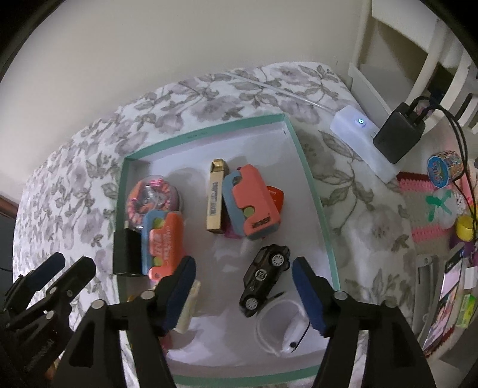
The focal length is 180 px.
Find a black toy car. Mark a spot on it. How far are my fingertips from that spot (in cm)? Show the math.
Where the fingertips would meet: at (243, 260), depth ≈ 12.9 cm
Black toy car: at (264, 278), depth ≈ 14.5 cm
Ahead = object depth - fingertip depth = 14.5 - 12.9 = 1.6 cm
Right of the fingertips ≈ 1.8 cm
Down from the fingertips ≈ 2.0 cm
Total distance = sqrt(ahead^2 + right^2 + down^2) = sqrt(1.6^2 + 1.8^2 + 2.0^2) = 3.1 cm
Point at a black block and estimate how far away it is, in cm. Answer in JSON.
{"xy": [127, 254], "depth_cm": 16.0}
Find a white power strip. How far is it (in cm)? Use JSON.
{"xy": [361, 140], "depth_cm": 18.5}
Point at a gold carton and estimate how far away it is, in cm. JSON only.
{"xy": [216, 200], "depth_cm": 18.3}
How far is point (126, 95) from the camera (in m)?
0.31
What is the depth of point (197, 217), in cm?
20.3
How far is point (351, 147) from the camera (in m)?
0.21
